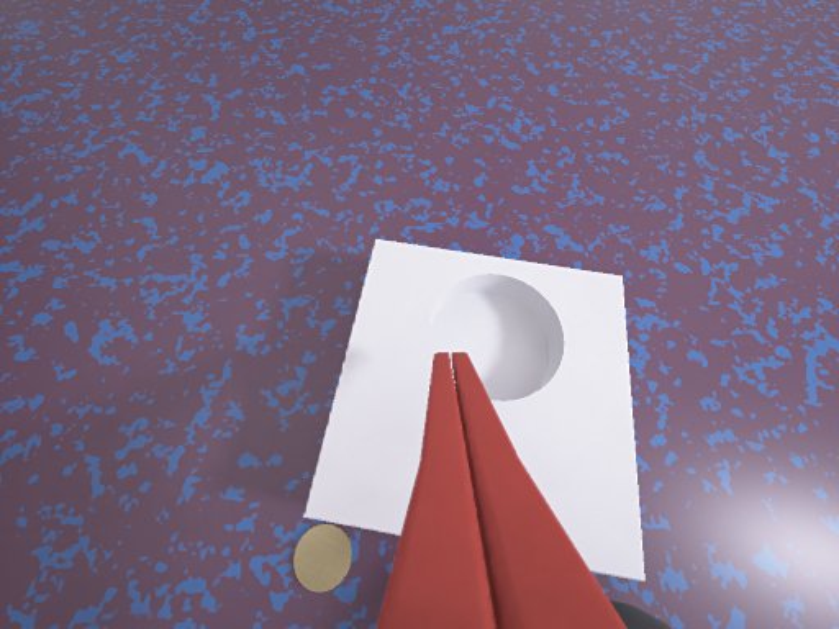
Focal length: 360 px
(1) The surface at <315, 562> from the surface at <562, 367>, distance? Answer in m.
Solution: roughly 0.11 m
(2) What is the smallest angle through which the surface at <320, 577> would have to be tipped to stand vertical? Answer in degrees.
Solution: roughly 90 deg
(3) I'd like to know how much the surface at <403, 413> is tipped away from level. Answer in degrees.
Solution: roughly 0 deg
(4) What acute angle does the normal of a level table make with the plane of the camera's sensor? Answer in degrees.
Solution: roughly 66 deg
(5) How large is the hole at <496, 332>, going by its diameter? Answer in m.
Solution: roughly 0.05 m
